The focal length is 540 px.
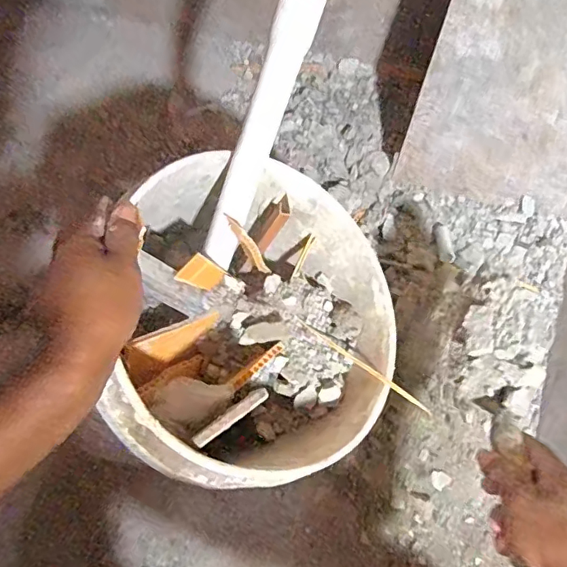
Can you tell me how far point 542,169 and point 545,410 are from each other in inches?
14.08

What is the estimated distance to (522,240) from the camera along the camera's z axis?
2.852ft

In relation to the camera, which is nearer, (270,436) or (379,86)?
(270,436)

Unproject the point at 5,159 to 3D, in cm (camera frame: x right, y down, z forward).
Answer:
(-48.1, -21.6, 92.3)

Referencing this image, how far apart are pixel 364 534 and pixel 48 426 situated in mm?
509

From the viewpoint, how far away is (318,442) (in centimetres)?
51.9

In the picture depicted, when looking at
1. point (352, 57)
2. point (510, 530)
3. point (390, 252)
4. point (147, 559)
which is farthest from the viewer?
point (352, 57)

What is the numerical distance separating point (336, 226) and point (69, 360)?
33.2 centimetres

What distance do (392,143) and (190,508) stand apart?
0.670m

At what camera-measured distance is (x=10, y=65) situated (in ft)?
3.064

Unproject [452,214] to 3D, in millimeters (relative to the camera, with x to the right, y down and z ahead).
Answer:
(279, -114, 886)

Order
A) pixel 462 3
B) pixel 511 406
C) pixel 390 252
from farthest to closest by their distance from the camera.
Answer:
pixel 390 252 > pixel 462 3 > pixel 511 406

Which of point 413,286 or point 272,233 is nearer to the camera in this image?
point 272,233

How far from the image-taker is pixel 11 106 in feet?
3.041

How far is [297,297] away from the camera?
58.7 cm

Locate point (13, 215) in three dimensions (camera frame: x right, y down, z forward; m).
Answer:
(-0.468, -0.118, 0.930)

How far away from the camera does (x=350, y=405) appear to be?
545mm

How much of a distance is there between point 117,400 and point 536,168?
0.707 metres

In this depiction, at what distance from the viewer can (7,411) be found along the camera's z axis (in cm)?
32.6

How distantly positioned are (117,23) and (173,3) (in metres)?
0.115

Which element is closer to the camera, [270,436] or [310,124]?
[270,436]

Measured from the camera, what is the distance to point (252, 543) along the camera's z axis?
0.726 m

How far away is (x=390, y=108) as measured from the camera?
965mm
